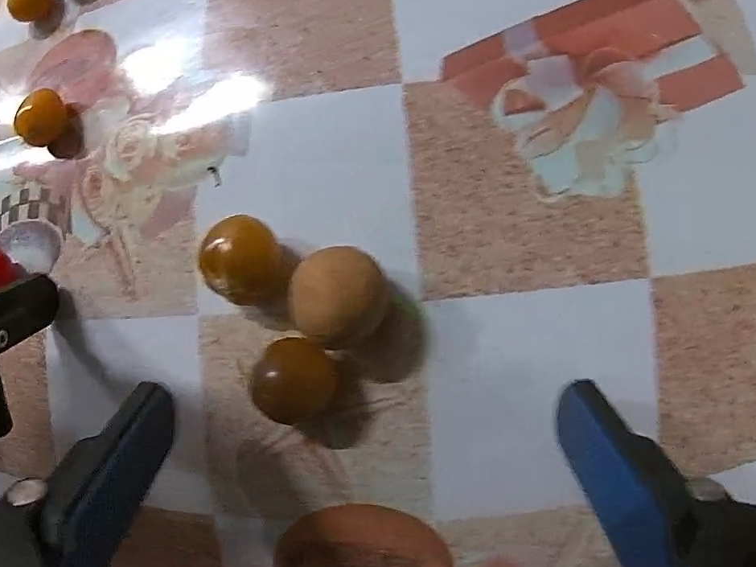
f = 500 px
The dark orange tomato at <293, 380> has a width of 22 millimeters.
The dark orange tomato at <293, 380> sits 116 millimeters from the camera.
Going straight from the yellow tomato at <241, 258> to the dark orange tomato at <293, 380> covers 33 millimeters.
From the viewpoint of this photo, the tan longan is 114 millimeters away.
